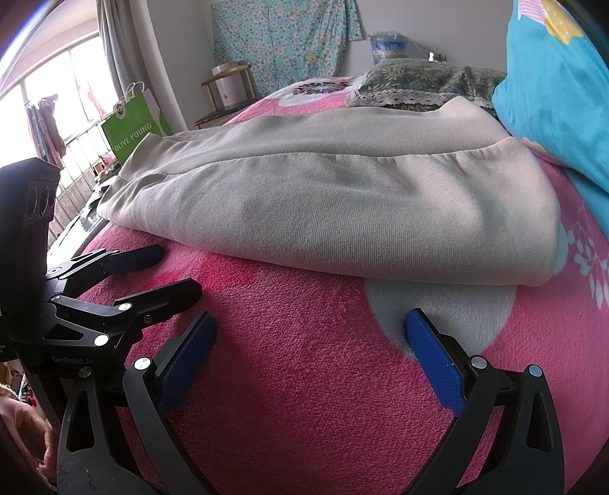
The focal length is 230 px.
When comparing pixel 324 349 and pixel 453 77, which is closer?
pixel 324 349

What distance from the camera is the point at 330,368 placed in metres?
0.09

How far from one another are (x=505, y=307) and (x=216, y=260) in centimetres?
17.7

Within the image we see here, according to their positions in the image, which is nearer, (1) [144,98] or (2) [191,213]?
(2) [191,213]

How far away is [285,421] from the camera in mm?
78

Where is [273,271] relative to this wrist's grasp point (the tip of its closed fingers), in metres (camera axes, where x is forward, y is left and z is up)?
(0.001, 0.021, 0.024)

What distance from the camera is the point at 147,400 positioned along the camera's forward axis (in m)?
0.04

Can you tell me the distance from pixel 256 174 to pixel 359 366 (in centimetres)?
12.1

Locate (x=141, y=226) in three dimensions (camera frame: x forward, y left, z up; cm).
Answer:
(17.1, 15.2, 2.1)

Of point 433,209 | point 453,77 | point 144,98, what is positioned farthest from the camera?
point 144,98

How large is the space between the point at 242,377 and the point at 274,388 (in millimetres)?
16

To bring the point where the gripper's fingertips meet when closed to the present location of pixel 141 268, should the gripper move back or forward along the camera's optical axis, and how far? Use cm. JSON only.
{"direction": "forward", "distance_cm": 3.4}

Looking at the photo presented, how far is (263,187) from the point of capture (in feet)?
0.41

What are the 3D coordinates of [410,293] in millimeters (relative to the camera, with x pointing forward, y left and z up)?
(113, -53, -23)

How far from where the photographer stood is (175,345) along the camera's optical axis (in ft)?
0.25

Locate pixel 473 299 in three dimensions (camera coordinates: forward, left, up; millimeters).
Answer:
(101, -88, -27)

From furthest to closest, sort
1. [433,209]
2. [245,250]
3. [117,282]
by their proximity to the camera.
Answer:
[117,282] > [245,250] > [433,209]

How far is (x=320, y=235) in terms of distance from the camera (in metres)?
0.11

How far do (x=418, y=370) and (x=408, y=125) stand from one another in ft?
0.53

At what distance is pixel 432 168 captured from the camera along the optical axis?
11.9 centimetres

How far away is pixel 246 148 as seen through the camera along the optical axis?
169mm

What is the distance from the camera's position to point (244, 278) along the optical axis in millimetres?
130

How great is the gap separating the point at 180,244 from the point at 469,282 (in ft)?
0.67

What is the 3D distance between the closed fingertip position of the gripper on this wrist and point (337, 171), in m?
0.08

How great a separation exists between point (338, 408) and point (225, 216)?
4.43 inches

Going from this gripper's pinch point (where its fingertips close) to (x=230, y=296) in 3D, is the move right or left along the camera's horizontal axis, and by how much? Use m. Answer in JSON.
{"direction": "left", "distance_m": 0.045}

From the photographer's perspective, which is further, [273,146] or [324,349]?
[273,146]
